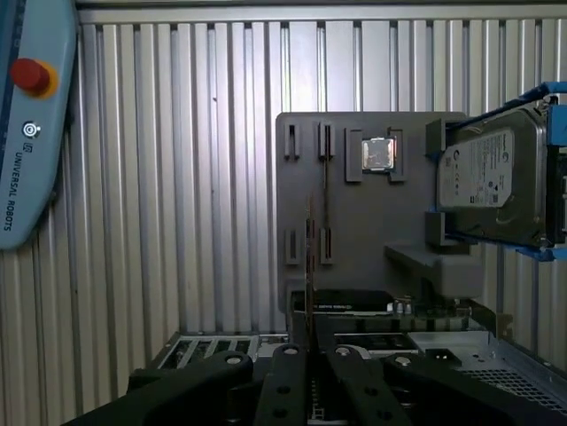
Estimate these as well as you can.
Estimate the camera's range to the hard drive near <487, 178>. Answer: 28.1 cm
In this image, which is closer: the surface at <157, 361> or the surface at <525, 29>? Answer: the surface at <157, 361>
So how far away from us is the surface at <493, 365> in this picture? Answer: 33.4 cm
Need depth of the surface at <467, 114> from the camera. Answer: 37.8 cm
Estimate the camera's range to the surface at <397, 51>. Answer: 37.5 cm
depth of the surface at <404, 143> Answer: 36.1 cm
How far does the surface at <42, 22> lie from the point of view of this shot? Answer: 33.7 cm
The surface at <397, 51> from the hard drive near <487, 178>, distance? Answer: 18.0 cm
